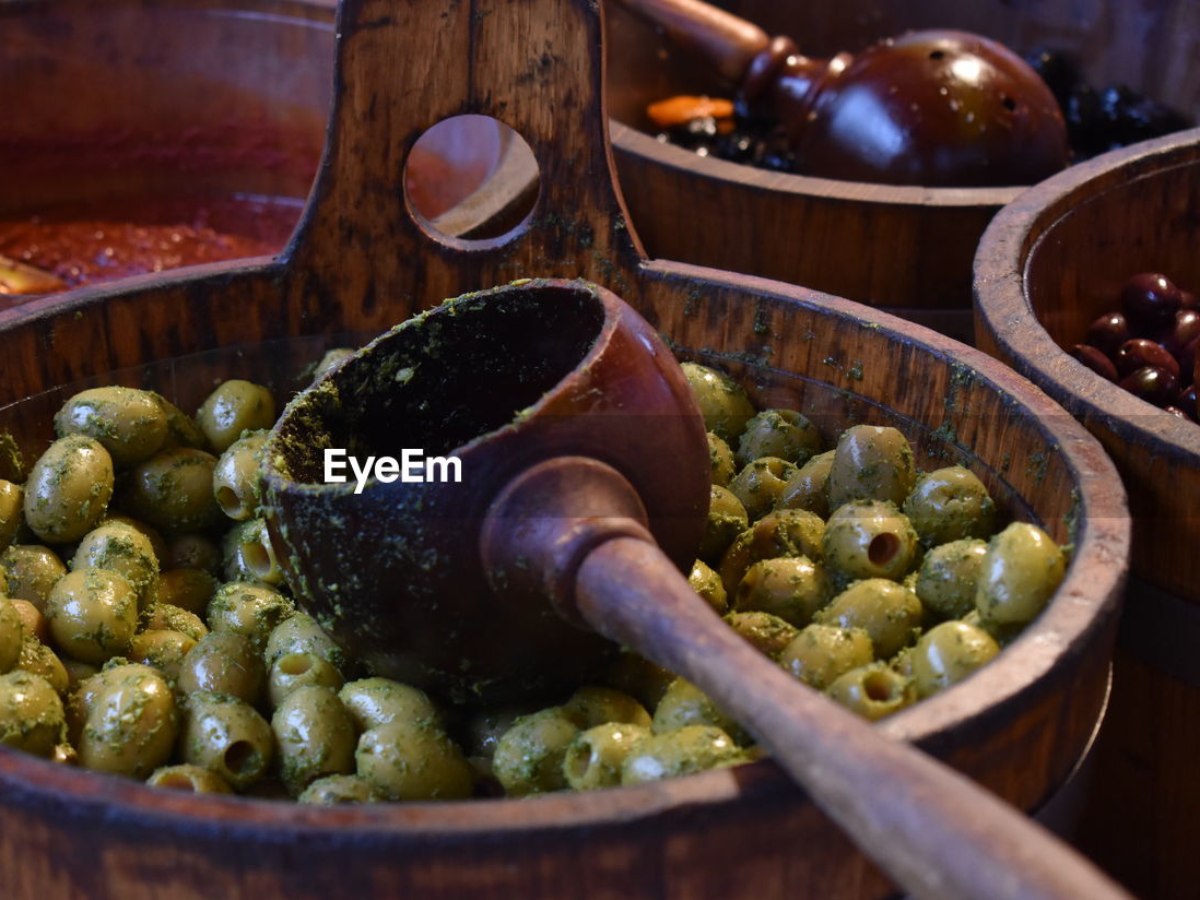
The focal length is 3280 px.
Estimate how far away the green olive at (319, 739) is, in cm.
64.6
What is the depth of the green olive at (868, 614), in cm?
64.8
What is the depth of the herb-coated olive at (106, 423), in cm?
71.9
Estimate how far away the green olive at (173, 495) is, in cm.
72.3
